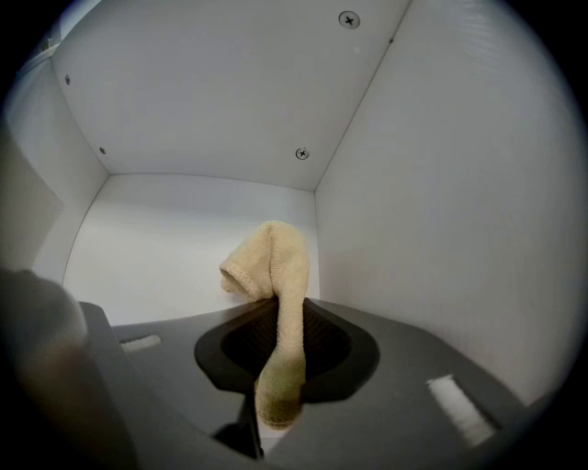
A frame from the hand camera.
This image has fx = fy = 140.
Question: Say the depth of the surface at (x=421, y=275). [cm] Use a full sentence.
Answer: In this image, the depth of the surface at (x=421, y=275) is roughly 4.5 centimetres.

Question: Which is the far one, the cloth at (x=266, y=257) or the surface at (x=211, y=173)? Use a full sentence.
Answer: Between the surface at (x=211, y=173) and the cloth at (x=266, y=257), the one that lies farther from the camera is the surface at (x=211, y=173).

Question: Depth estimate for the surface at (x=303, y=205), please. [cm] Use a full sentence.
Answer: From the viewpoint of this photo, the surface at (x=303, y=205) is 17.5 centimetres away.

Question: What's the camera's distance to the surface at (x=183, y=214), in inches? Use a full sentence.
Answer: In camera coordinates, the surface at (x=183, y=214) has a depth of 5.4 inches.

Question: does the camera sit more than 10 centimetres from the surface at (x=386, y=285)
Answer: No

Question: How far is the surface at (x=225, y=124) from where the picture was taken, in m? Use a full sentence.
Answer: The surface at (x=225, y=124) has a depth from the camera of 0.106 metres.

